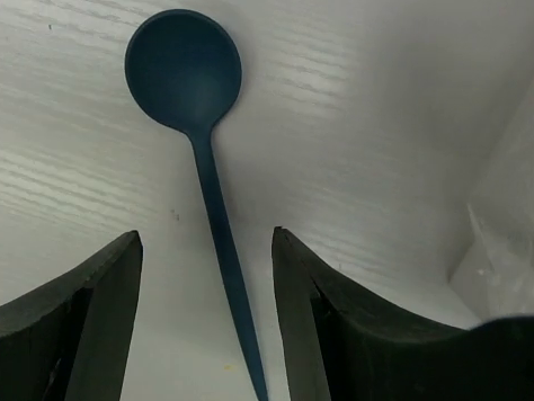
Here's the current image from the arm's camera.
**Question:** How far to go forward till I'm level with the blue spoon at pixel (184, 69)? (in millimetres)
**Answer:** 49

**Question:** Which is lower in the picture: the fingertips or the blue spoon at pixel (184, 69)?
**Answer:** the fingertips

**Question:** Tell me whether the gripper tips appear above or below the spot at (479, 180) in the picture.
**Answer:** below

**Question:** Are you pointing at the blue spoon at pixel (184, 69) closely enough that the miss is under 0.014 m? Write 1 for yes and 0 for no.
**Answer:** 0

